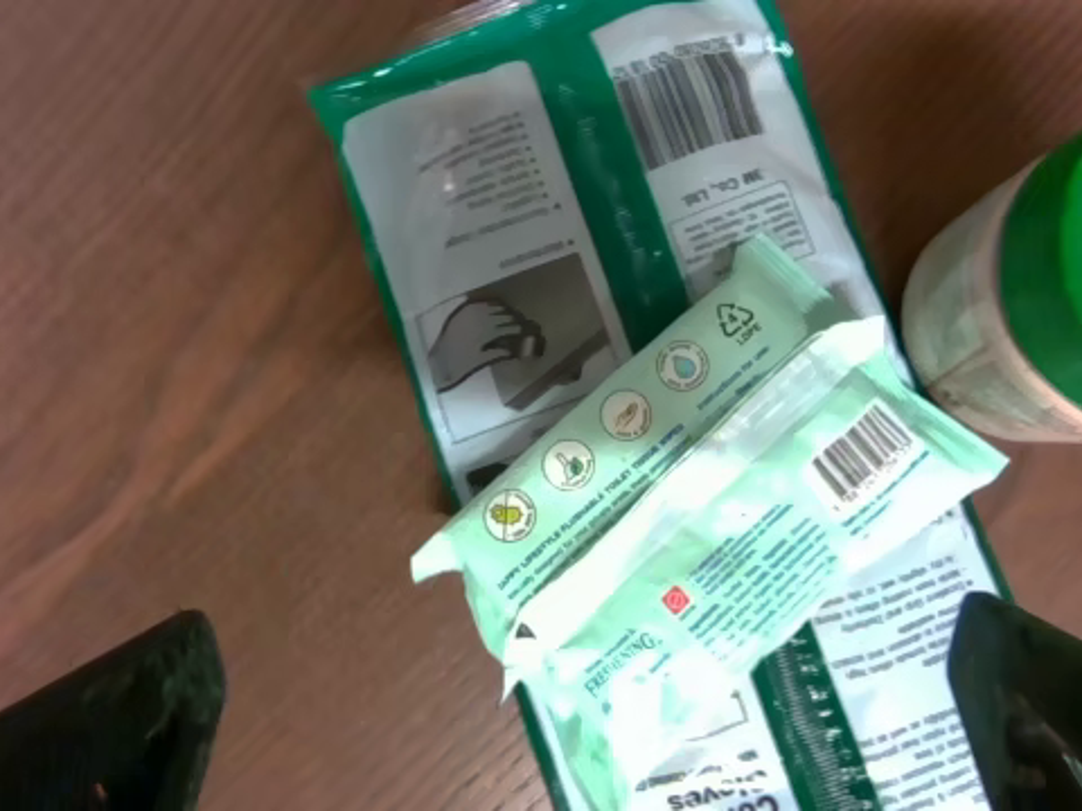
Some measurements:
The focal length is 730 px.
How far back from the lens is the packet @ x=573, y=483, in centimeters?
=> Its depth is about 18.4 centimeters.
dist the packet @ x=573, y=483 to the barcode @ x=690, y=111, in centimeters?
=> 11.1 centimeters or so.
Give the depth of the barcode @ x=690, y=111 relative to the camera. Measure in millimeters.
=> It's roughly 207 millimeters from the lens.
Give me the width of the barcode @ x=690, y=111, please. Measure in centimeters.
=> Close to 3.6 centimeters.
